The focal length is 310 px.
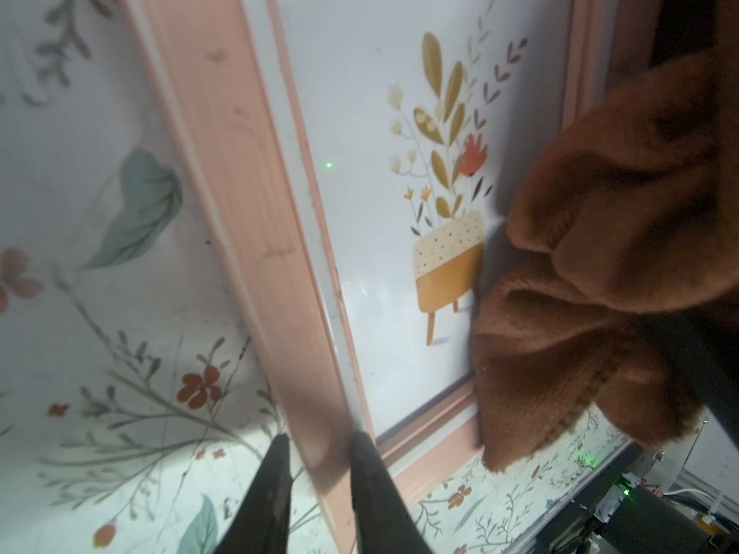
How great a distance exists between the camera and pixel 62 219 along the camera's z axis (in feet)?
0.191

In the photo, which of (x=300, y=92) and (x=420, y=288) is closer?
(x=300, y=92)

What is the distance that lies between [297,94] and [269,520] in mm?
87

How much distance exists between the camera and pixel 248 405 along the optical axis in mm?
97

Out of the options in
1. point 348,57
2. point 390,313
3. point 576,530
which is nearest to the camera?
point 348,57

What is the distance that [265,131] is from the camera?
0.067m

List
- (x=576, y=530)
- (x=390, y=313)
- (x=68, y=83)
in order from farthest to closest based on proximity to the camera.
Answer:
(x=576, y=530) > (x=390, y=313) > (x=68, y=83)

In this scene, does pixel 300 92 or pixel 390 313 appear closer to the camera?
pixel 300 92

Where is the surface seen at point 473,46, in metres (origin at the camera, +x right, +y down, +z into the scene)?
(0.030, -0.064, 0.096)

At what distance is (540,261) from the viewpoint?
0.387 feet

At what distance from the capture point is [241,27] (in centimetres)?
6.0

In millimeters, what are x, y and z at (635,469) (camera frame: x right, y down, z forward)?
(276, 189, 366)

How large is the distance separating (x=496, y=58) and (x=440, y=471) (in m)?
0.159

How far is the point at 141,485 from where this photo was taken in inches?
3.42

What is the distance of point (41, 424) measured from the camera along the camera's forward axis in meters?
0.067

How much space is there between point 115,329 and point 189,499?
2.50 inches

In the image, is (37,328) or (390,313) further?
(390,313)

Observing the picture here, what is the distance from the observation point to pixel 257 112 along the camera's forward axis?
6.6 centimetres

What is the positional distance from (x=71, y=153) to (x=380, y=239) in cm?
7.8

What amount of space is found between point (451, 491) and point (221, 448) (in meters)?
0.154

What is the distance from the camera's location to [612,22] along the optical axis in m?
0.113

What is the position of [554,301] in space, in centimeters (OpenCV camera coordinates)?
(6.5, 0.8, 12.1)

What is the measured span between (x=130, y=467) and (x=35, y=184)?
0.076 metres
